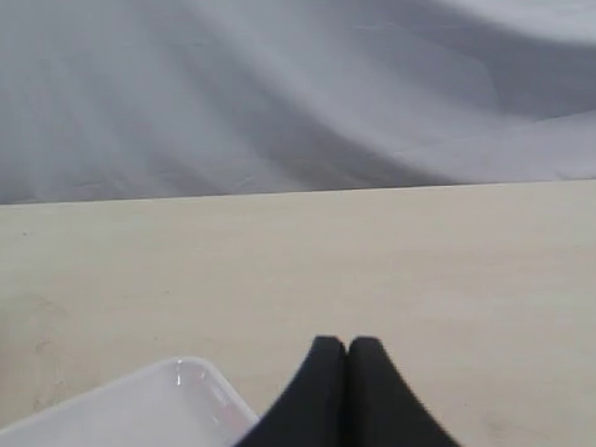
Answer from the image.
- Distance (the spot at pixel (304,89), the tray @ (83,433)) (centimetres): 81.3
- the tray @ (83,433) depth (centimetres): 40.3
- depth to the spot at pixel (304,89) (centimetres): 111.1
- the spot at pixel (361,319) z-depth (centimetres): 49.1
